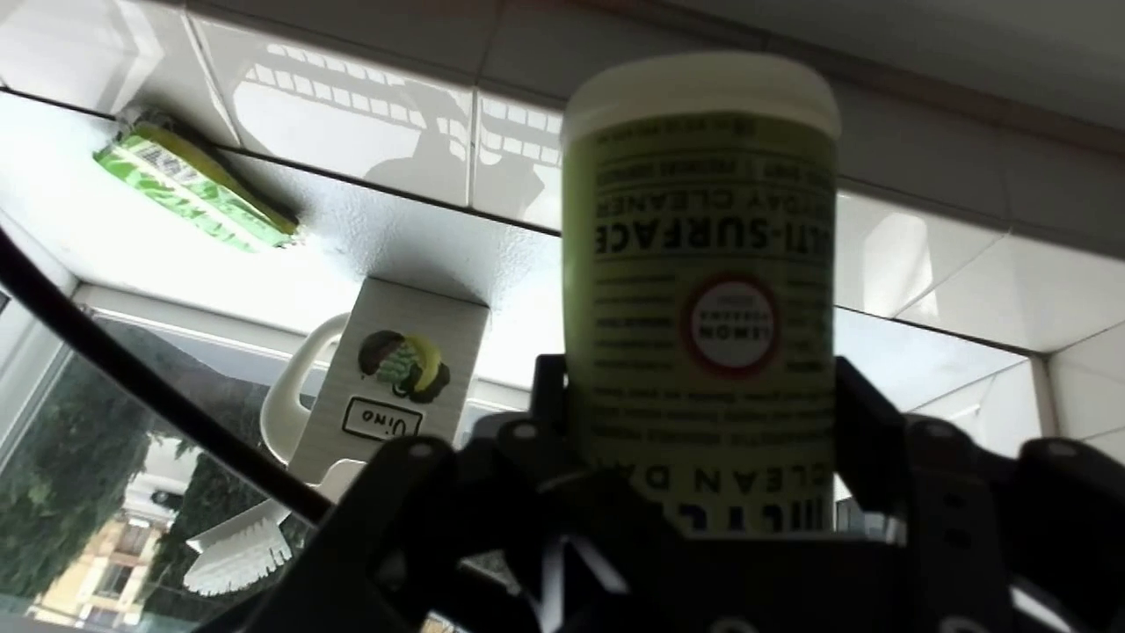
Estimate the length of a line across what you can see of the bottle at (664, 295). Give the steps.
True span ≈ 6.0 cm
Endpoints: (562, 295), (834, 295)
Apparent span = 834 - 562 = 272 px
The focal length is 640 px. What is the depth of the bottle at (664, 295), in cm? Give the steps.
Depth = focal length * true span / apparent span = 640 * 6.0 / 272 = 14.1 cm
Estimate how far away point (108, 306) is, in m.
0.687
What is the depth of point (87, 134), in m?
0.440
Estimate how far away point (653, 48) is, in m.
0.372
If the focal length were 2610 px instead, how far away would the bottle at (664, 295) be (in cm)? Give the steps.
Depth = focal length * true span / apparent span = 2610 * 6.0 / 272 = 57.6 cm
